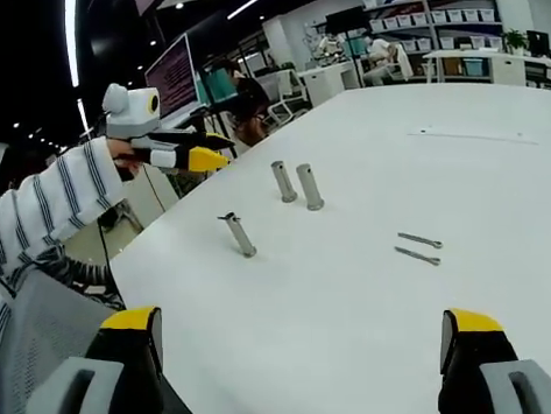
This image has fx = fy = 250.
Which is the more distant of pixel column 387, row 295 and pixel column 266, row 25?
Pixel column 266, row 25
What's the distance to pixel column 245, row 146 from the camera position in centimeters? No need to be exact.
236 centimeters
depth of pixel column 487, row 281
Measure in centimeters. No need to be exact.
15 centimeters
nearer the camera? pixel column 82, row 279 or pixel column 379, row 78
Pixel column 82, row 279
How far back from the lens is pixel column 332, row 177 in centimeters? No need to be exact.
41 centimeters
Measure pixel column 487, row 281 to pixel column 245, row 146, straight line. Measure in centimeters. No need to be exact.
235 centimeters
